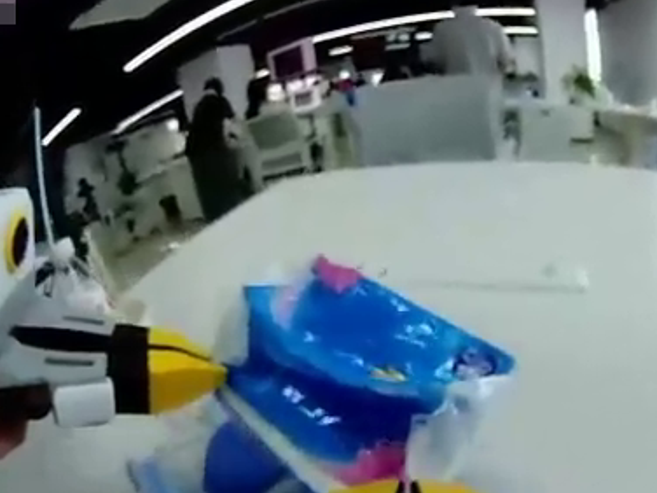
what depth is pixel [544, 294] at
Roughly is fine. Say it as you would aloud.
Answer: three hundred twenty-nine millimetres
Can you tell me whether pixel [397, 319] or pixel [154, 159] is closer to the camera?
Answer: pixel [397, 319]
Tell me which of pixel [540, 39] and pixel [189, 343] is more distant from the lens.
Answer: pixel [540, 39]
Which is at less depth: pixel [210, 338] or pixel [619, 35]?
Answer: pixel [210, 338]
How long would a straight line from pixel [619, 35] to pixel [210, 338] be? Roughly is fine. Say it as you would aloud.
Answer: six thousand sixteen millimetres
